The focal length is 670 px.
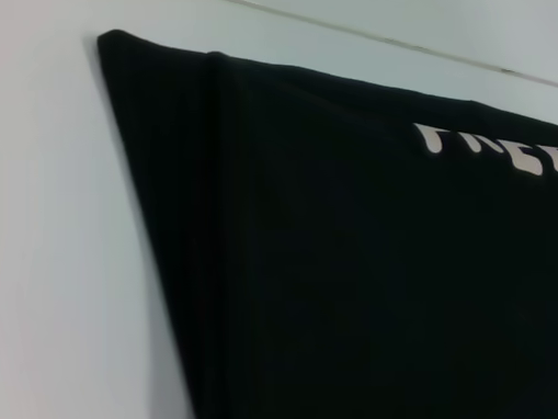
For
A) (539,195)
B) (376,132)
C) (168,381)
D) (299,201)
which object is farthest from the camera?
(539,195)

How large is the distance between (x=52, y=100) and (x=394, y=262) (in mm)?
161

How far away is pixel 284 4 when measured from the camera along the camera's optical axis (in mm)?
404

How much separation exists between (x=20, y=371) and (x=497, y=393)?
0.655 ft

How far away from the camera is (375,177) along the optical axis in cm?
32.7

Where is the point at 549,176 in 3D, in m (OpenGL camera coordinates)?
(0.174, 0.021, -0.440)

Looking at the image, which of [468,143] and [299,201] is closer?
[299,201]

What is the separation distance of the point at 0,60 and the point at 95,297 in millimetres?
104

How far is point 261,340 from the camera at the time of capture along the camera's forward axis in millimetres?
231

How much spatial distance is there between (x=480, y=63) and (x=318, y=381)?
0.358 m

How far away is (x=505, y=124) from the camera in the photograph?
47.3cm

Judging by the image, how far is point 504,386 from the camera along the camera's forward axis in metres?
0.301

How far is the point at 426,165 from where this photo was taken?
1.198 feet

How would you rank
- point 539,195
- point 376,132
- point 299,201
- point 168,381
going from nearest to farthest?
point 168,381 → point 299,201 → point 376,132 → point 539,195

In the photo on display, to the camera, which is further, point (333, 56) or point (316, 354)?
point (333, 56)

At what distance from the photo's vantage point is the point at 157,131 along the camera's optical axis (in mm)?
276

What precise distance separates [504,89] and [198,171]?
1.089 feet

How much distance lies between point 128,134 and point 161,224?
0.141ft

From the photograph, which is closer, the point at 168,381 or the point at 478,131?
the point at 168,381

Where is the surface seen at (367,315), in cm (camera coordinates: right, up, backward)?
(3.6, -4.3, -27.4)

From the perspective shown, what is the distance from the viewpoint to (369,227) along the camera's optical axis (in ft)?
0.998

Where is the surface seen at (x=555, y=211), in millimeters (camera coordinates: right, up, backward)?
(170, -1, -422)

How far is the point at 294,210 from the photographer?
0.273m
